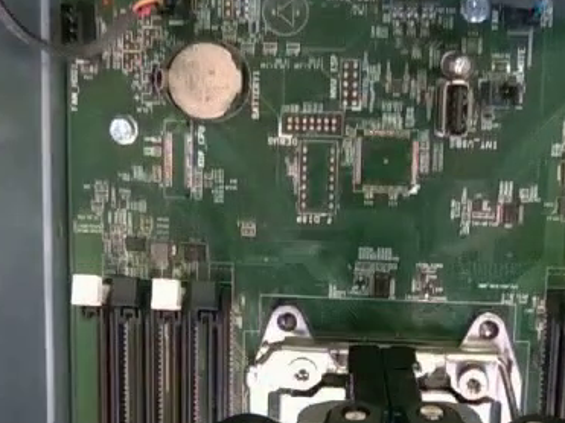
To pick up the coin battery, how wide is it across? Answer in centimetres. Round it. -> Just about 2 cm.
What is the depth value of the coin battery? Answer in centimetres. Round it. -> Roughly 16 cm.
